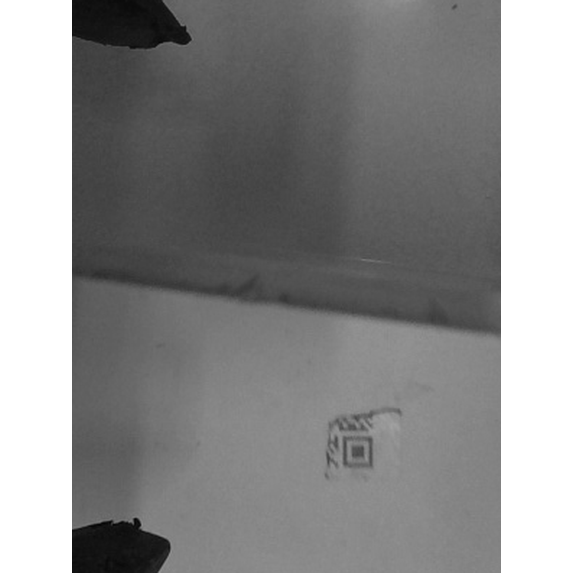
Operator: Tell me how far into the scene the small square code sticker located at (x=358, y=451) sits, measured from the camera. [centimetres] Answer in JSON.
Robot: {"value_cm": 15.5}
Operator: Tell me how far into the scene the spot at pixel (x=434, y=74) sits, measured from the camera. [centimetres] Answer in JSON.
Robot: {"value_cm": 15.0}
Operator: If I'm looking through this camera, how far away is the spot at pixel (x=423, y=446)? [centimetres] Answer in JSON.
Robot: {"value_cm": 15.5}
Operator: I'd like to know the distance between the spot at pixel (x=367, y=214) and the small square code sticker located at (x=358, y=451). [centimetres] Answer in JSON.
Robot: {"value_cm": 6.2}
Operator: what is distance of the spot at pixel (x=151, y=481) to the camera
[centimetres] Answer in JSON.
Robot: {"value_cm": 15.8}
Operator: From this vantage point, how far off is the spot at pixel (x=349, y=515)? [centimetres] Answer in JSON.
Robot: {"value_cm": 15.5}
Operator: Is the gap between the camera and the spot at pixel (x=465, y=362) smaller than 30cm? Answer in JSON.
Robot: {"value": true}
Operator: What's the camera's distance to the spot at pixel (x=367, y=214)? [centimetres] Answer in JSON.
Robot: {"value_cm": 15.2}
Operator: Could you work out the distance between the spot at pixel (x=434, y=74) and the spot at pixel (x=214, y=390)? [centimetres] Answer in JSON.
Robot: {"value_cm": 10.3}
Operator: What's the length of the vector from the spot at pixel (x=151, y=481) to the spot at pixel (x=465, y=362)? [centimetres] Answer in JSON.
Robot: {"value_cm": 8.9}
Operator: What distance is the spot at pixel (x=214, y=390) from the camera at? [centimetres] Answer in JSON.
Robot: {"value_cm": 15.8}
